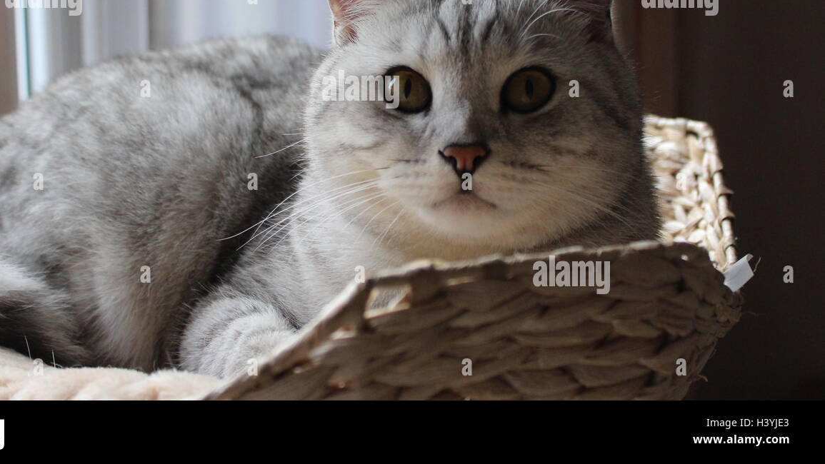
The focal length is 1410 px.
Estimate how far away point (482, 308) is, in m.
0.489
